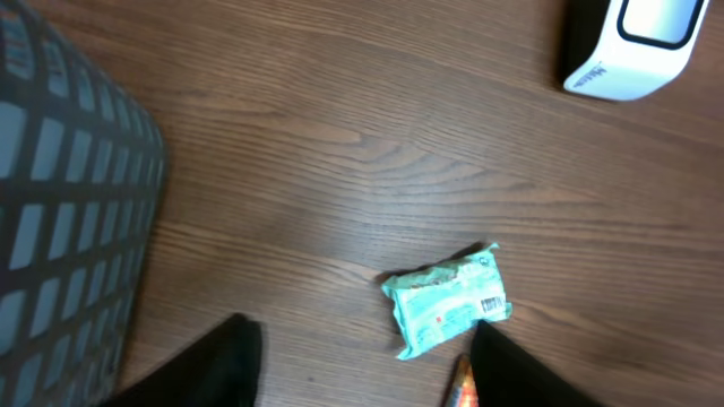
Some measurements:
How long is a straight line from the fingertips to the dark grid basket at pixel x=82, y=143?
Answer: 163 mm
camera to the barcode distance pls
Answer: 353 mm
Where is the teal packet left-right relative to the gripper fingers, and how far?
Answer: 79 mm right
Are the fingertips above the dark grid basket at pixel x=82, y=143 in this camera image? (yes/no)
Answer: no
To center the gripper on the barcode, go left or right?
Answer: right
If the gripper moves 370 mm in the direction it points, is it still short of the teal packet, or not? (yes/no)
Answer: no
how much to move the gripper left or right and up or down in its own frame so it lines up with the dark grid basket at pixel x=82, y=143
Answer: 131 mm left and 23 mm up
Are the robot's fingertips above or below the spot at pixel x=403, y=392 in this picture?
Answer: above
